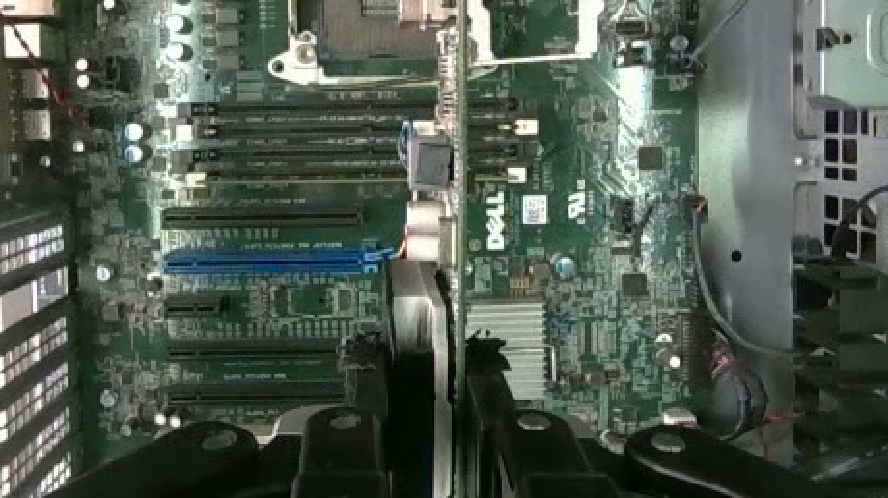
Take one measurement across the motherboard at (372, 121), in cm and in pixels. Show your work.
Physical size ≈ 29.4 cm
Opposite edges: (48, 138), (694, 106)
Size in the image = √((694 − 48)² + (138 − 106)²) = 647 px
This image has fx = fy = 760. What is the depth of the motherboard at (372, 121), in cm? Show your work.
Depth = focal length × physical size ÷ size in the image = 760 × 29.4 ÷ 647 = 34.5 cm
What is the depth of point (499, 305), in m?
0.343
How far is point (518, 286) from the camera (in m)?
0.348
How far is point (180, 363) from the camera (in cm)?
35.1
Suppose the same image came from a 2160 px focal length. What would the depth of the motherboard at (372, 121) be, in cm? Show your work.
Depth = focal length × physical size ÷ size in the image = 2160 × 29.4 ÷ 647 = 98.2 cm
